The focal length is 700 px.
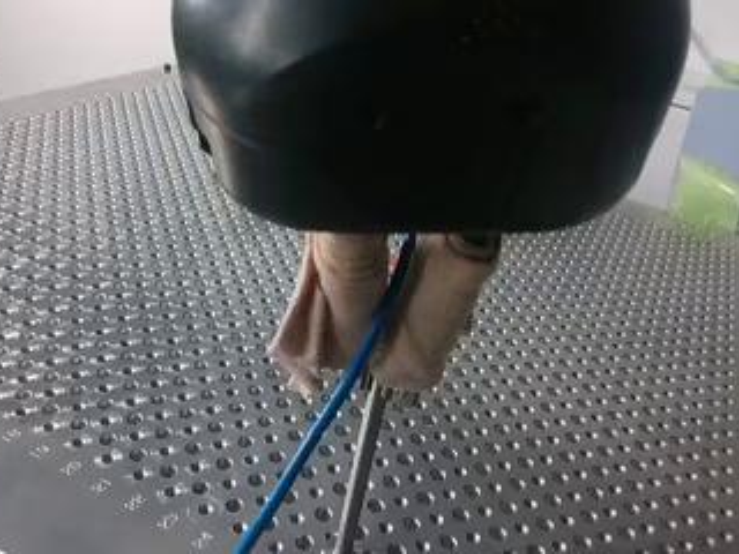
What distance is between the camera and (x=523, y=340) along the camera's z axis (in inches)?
20.56

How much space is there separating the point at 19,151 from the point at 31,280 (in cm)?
24.0

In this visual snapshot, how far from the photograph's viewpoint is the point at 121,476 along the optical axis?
0.345 meters

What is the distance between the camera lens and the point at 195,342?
1.495 ft

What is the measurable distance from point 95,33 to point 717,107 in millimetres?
1290

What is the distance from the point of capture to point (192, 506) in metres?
0.336

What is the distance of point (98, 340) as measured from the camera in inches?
17.16

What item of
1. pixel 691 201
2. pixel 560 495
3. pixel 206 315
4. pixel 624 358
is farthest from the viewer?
pixel 691 201

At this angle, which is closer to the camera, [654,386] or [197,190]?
[654,386]

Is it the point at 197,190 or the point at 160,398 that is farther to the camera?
the point at 197,190

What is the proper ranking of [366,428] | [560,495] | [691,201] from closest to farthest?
1. [366,428]
2. [560,495]
3. [691,201]

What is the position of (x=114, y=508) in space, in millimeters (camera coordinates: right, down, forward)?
(-121, 110, 327)

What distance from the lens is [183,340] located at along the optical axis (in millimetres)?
451

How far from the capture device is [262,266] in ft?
1.811

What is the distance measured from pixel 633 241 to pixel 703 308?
0.411 feet

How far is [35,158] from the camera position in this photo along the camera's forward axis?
25.83 inches

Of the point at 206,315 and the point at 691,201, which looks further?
the point at 691,201

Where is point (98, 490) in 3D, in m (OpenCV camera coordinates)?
(-0.132, 0.104, 0.336)

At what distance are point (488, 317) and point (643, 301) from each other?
159 millimetres

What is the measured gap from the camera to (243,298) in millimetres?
506

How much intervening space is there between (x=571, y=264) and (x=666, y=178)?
0.343 metres

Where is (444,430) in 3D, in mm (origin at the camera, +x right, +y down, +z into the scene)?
(45, 92, 417)

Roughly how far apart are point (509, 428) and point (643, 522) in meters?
0.089
